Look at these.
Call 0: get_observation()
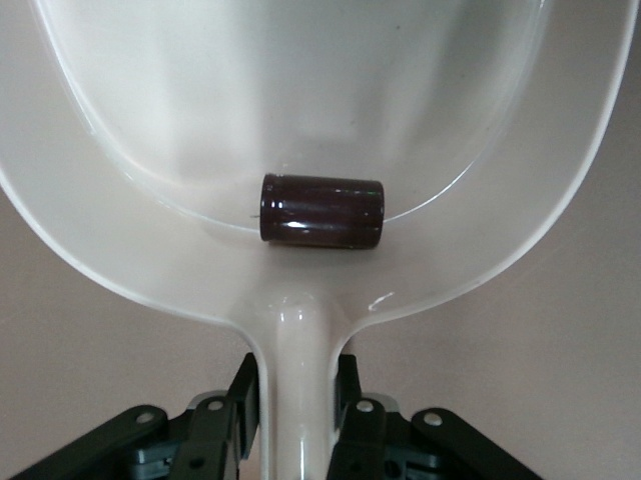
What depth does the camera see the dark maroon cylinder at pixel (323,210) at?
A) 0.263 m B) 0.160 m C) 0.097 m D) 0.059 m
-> B)
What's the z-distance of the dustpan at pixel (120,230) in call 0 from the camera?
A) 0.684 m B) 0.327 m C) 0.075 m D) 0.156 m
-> D)
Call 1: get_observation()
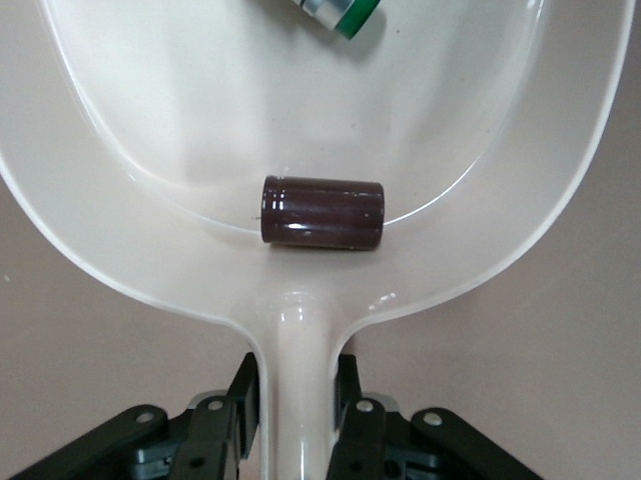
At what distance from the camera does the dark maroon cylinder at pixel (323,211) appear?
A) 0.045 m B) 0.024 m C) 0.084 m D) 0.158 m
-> D)
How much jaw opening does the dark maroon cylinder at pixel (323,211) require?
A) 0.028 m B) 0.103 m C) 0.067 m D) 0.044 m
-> A)
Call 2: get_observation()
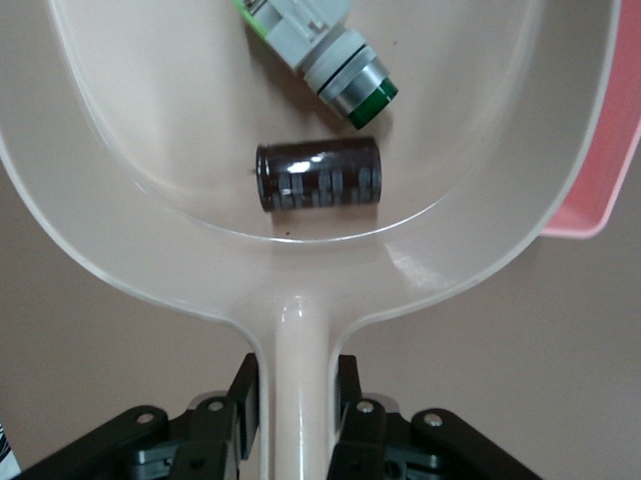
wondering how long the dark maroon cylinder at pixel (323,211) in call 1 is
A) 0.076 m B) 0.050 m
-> B)
